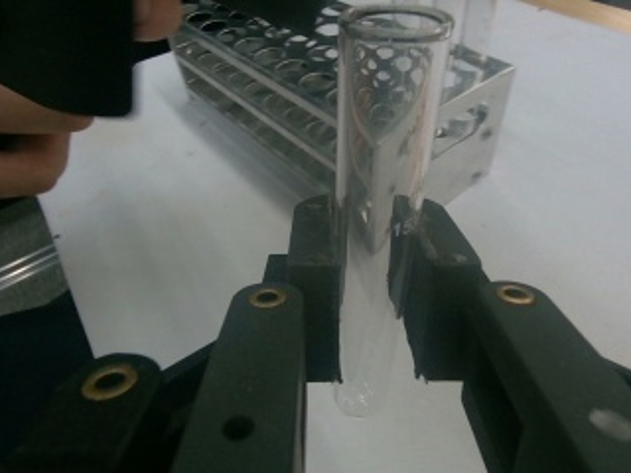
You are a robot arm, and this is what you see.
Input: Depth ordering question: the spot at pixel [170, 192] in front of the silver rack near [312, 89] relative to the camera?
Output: no
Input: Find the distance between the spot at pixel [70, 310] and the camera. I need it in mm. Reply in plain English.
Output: Along the camera's viewing axis, the spot at pixel [70, 310] is 301 millimetres out.
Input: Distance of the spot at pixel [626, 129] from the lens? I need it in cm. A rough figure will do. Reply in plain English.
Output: The range from the camera to the spot at pixel [626, 129] is 29 centimetres.
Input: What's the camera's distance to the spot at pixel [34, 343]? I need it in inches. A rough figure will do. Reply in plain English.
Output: The distance from the camera to the spot at pixel [34, 343] is 11 inches.
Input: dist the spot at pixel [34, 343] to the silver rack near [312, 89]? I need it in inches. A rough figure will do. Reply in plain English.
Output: The spot at pixel [34, 343] and the silver rack near [312, 89] sit about 9 inches from each other.
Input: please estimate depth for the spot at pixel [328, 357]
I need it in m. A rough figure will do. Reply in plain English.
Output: The spot at pixel [328, 357] is at a depth of 0.08 metres.
